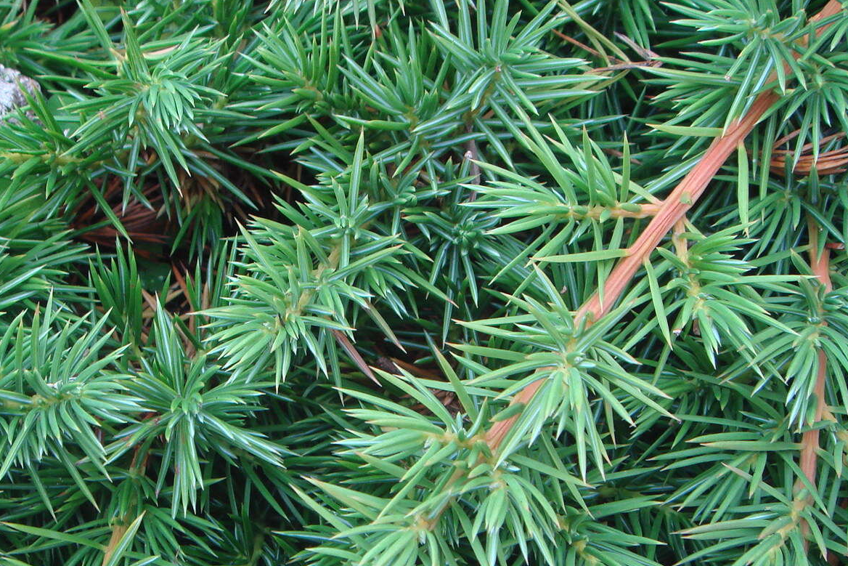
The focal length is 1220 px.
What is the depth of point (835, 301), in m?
0.26
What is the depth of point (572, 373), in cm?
24.0
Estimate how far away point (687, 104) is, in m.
0.28
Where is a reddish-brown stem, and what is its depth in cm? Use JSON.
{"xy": [819, 382], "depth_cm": 26.1}
